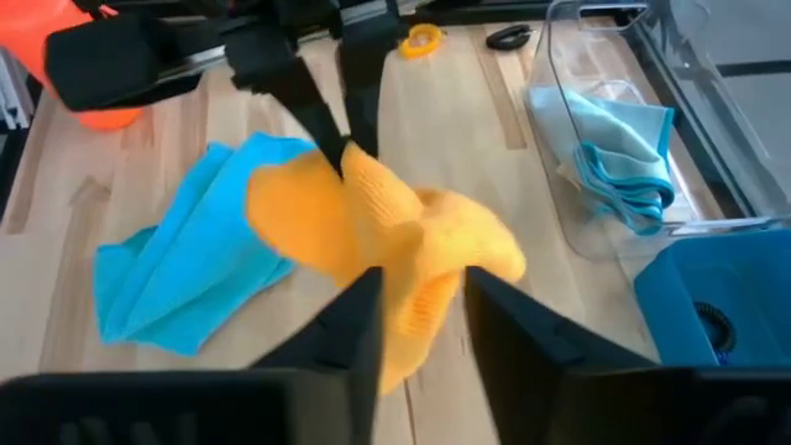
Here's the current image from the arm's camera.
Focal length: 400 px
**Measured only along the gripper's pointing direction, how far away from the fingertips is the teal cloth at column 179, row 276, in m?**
Roughly 0.184 m.

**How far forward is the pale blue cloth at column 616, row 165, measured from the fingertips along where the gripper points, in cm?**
The pale blue cloth at column 616, row 165: 25.7 cm.

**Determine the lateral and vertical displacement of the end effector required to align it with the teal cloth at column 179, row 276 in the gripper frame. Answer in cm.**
Shift 18.0 cm left and 9.7 cm down.

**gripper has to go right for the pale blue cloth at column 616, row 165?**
Yes.

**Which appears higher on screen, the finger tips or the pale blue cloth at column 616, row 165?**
In the shot, the pale blue cloth at column 616, row 165 appears higher than the finger tips.

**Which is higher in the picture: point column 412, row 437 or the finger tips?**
In the picture, the finger tips appear higher than point column 412, row 437.

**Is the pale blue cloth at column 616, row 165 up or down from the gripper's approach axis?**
Move the gripper down.

